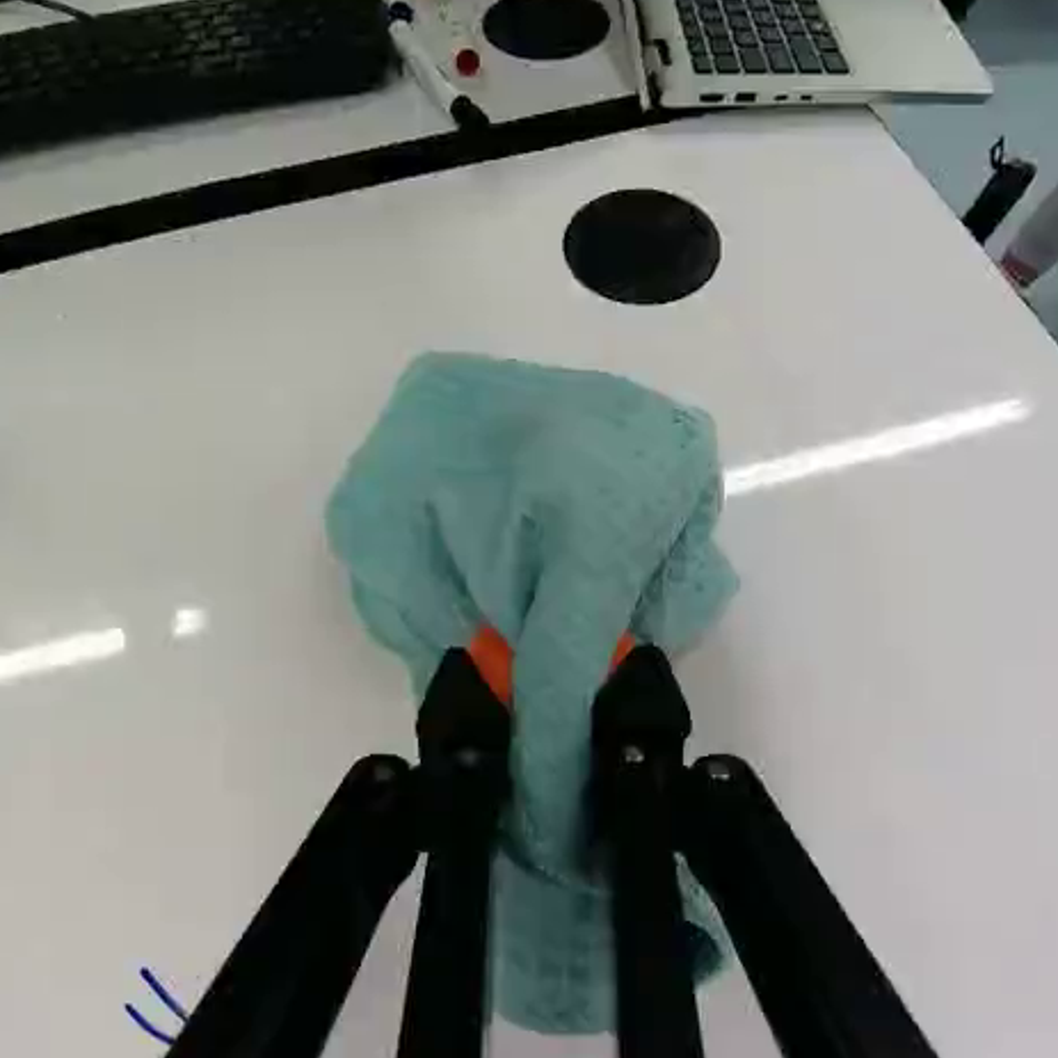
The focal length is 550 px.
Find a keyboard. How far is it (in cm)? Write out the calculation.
Location: (750, 21)
Endpoints: (682, 22), (826, 22)
Size in pixels = 826 − 682 = 144 px
Physical size ≈ 10.1 cm
Distance = focal length × physical size ÷ size in pixels = 550 × 10.1 ÷ 144 = 38.6 cm
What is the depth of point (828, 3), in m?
0.375
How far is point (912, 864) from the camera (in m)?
0.205
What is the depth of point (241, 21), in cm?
35.4
